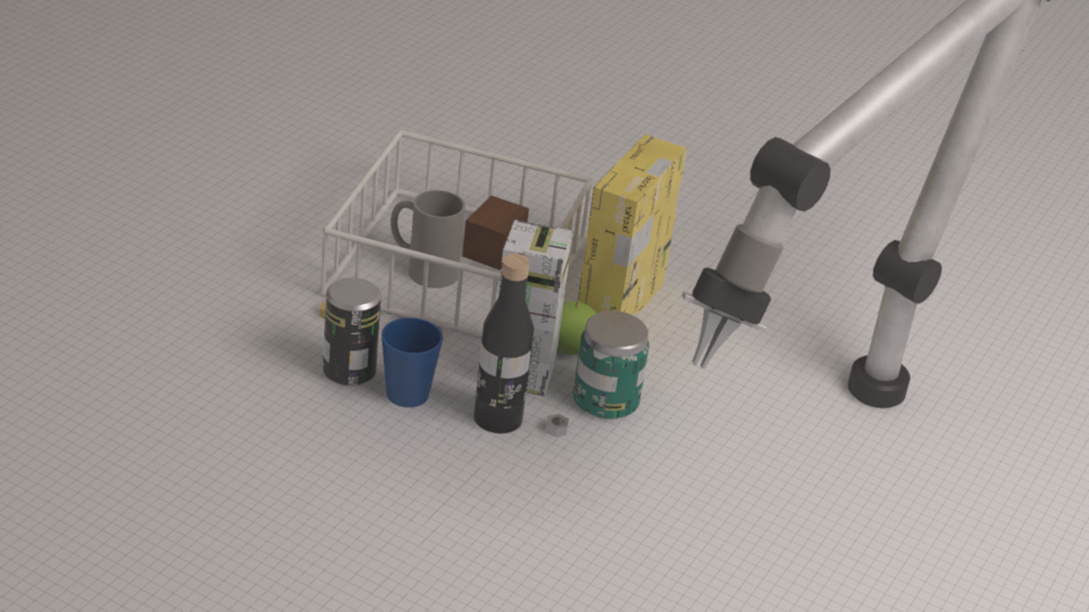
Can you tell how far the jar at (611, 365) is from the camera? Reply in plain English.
2.31 m.
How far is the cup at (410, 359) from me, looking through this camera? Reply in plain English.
Maybe 2.29 m.
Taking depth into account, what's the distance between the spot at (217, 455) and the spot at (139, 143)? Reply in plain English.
They're about 0.70 m apart.
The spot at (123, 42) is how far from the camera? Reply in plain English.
Somewhere near 2.99 m.
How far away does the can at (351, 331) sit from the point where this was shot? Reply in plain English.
2.31 m or so.
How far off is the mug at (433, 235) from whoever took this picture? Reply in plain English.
Looks like 2.50 m.
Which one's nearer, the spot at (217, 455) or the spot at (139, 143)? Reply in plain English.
The spot at (217, 455) is closer.
